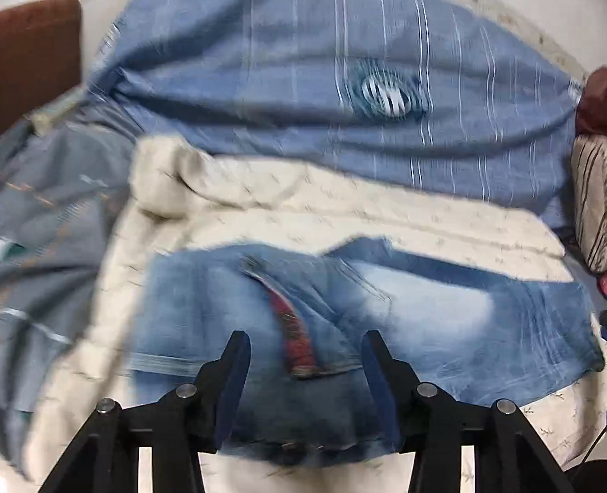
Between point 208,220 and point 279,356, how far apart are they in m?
0.21

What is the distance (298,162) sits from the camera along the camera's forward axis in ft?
1.44

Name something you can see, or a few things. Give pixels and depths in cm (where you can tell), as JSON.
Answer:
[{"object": "cream patterned sheet", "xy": [396, 217], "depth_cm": 38.3}, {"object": "brown headboard", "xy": [9, 72]}, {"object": "red strip", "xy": [291, 330], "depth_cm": 19.2}, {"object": "blue checked blanket", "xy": [328, 89], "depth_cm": 40.0}, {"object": "grey-blue patterned cover", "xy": [22, 235]}]

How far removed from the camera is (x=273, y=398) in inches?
6.14

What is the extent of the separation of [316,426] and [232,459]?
0.07 metres

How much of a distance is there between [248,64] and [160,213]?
297 millimetres

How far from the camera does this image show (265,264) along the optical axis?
9.17 inches

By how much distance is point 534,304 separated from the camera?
0.883 ft

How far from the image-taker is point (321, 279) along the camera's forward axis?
0.783ft

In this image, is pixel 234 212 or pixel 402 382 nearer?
pixel 402 382

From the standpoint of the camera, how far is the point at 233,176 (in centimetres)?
37.9

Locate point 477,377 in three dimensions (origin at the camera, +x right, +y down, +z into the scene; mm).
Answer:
(165, 120, 205)

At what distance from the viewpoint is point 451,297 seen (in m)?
0.27

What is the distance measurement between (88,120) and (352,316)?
18.66 inches

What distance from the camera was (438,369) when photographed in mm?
209

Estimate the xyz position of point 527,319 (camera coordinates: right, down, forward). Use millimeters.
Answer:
(279, 84, 254)

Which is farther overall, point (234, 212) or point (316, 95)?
point (316, 95)

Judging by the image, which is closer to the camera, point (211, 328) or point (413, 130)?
point (211, 328)
